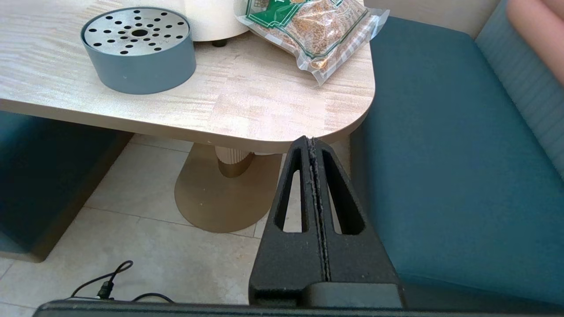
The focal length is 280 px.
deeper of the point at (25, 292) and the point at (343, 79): point at (25, 292)
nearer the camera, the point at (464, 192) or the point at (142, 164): point at (464, 192)
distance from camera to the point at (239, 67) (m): 0.377
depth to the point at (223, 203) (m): 1.050
